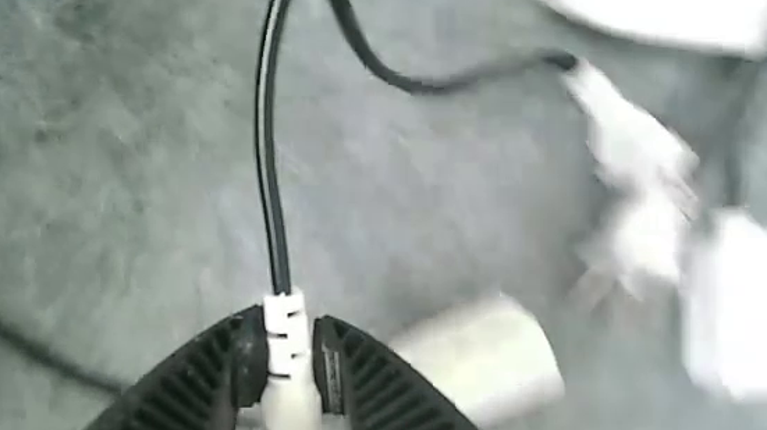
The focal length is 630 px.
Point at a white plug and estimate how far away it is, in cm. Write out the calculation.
Position in the image: (638, 153)
Endpoints: (596, 161), (639, 108)
Size in the image = sqrt((639 - 596)^2 + (161 - 108)^2) = 68 px
Physical size: about 2.0 cm
Depth = focal length * physical size / size in the image = 630 * 2.0 / 68 = 18.5 cm
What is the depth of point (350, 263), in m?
0.192
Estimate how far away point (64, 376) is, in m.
0.187
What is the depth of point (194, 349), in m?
0.113
